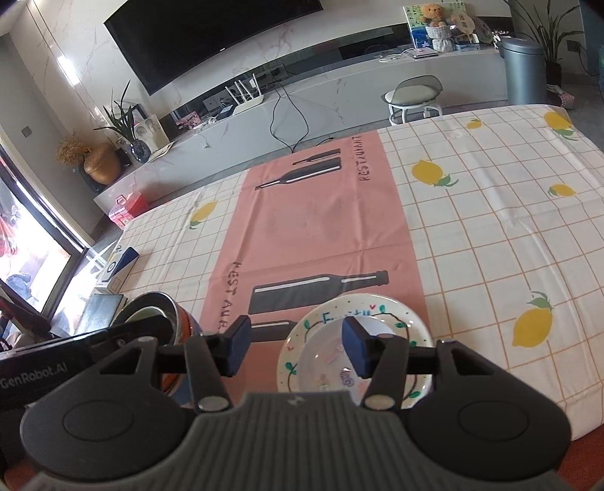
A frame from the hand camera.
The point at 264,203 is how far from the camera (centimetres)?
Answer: About 49.3 centimetres
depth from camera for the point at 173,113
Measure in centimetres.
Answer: About 166.6 centimetres
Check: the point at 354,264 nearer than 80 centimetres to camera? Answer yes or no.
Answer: Yes
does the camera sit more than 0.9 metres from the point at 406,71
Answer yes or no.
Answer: Yes
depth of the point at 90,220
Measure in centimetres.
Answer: About 205.2 centimetres
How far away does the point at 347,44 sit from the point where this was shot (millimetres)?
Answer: About 1269 millimetres
